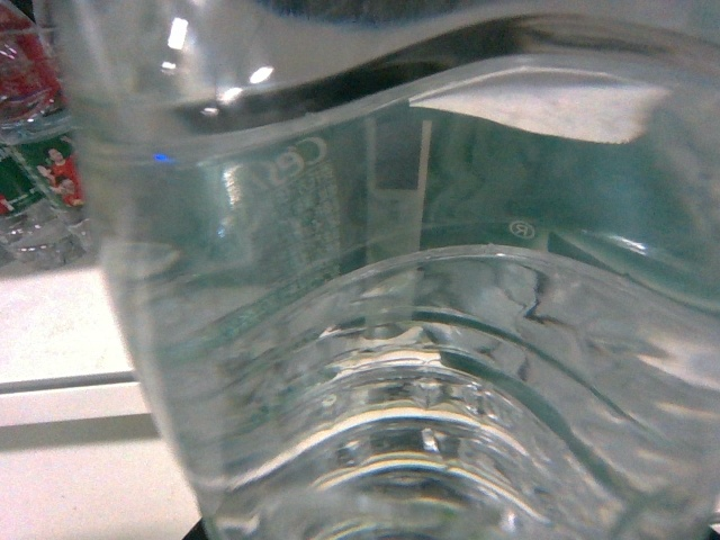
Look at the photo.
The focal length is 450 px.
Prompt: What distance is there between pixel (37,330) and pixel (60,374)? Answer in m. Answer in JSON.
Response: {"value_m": 0.058}

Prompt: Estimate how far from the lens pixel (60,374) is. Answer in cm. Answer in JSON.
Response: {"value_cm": 31.7}

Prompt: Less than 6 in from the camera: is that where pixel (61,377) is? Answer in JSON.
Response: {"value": false}

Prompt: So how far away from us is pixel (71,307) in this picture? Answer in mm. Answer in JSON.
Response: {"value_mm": 361}

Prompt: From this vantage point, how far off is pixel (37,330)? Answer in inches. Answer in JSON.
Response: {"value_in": 13.7}

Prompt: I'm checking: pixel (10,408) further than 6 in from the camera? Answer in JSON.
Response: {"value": true}

